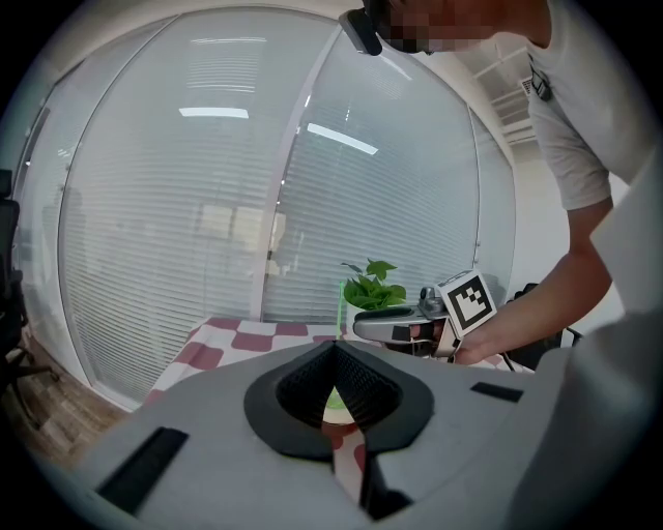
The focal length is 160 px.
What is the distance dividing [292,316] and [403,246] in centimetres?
46.6

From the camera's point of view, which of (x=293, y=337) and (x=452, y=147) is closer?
(x=293, y=337)

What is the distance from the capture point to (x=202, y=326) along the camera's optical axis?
1.015 ft

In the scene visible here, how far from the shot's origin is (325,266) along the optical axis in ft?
1.593

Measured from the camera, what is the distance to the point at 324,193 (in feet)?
1.493

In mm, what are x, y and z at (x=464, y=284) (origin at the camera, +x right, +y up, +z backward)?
(163, -26, -158)

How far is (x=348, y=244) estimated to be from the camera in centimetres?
49.8

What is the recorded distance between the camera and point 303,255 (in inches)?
18.17

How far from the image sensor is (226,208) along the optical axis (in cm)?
37.6

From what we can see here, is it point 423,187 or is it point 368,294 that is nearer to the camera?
point 368,294

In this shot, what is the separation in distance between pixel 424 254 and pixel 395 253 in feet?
0.508

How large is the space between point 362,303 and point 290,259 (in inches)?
9.42

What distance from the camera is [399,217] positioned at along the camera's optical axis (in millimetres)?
541

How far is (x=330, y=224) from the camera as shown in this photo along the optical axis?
0.473 m

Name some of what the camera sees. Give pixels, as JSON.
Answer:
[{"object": "cup", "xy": [337, 403]}]

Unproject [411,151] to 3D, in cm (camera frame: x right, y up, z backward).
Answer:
(33.5, 46.7, -53.1)

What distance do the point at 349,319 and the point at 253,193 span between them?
43.8 cm

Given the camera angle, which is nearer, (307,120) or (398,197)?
(307,120)
